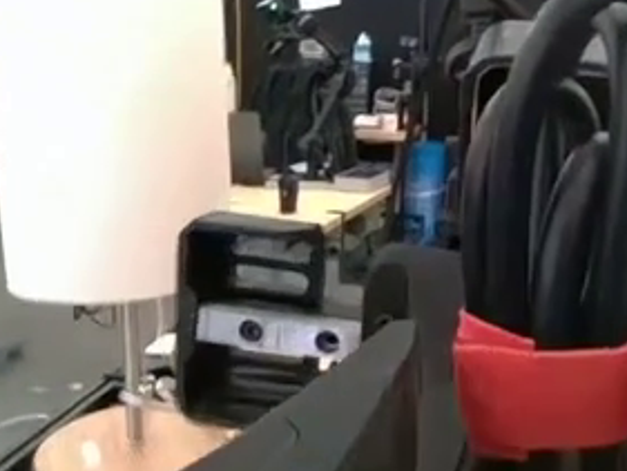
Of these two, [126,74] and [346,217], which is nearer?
[126,74]

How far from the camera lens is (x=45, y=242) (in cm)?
52.1

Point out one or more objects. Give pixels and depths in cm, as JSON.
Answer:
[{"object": "red strap", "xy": [550, 389], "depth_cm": 9.1}]

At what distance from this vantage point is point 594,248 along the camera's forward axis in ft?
0.301

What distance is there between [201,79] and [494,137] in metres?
0.460

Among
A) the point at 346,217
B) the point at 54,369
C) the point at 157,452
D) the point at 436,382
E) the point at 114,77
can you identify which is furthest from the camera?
the point at 54,369

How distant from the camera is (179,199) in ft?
1.744

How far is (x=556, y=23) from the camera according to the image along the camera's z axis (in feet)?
0.304

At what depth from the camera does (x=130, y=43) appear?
498 millimetres

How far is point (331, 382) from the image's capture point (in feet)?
0.274

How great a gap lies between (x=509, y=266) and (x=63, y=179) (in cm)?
45.6

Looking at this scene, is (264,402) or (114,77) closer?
(264,402)

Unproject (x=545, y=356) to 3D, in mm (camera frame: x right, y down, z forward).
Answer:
(30, 16, 91)

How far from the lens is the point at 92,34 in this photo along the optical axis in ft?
1.611

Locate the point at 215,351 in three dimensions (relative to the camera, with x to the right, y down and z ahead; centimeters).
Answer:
(-2.5, 3.2, 20.7)

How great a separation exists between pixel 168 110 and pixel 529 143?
17.61 inches

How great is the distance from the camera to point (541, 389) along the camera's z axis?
9.1 cm

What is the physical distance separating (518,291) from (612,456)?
0.027 meters
